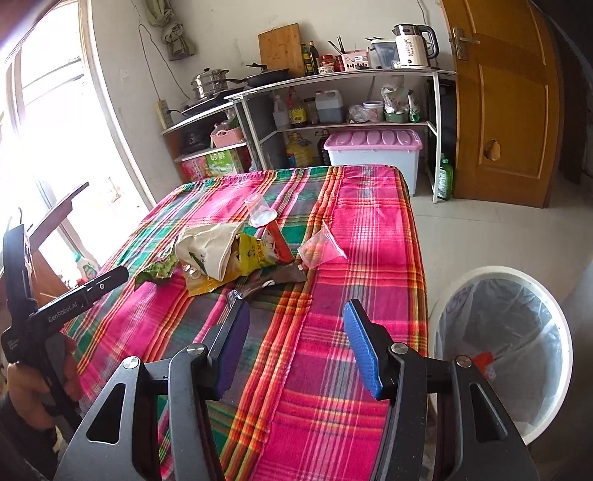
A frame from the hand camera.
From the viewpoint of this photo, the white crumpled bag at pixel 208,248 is 25.6 centimeters away.
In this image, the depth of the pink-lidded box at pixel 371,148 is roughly 104.0 centimeters.
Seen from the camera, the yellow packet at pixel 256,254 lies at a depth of 26.6 centimeters.
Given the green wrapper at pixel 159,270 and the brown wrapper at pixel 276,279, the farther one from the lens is the green wrapper.
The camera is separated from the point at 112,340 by 22.6 centimeters.
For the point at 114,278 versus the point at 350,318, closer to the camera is the point at 350,318.
